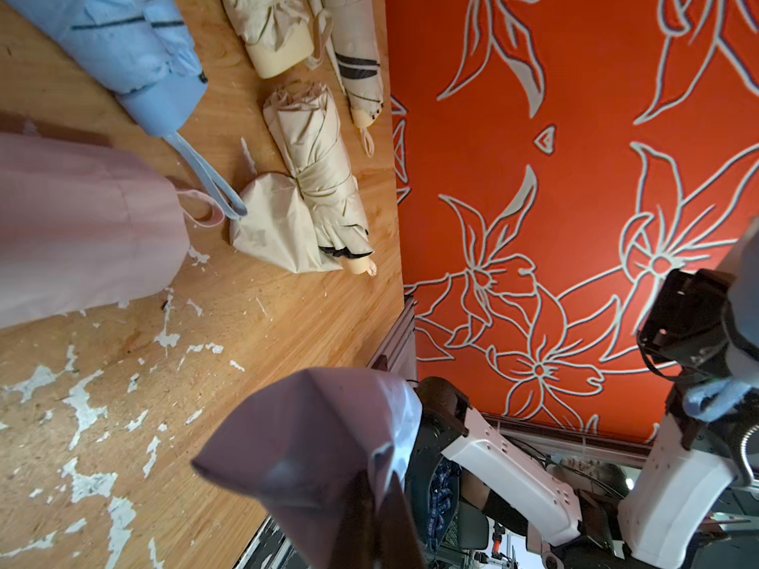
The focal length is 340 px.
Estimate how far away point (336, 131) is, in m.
0.29
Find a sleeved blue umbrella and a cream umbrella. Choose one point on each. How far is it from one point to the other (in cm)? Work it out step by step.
Sleeved blue umbrella: at (129, 43), depth ≈ 15.3 cm
Cream umbrella: at (302, 115), depth ≈ 26.4 cm
Gap across the image ≈ 5.9 cm
Depth gap = 26.4 - 15.3 = 11.1 cm
Total distance = √(gap across the image² + depth gap²) = √(5.9² + 11.1²) = 12.6 cm
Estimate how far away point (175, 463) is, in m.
0.23
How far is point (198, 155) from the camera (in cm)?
21.5
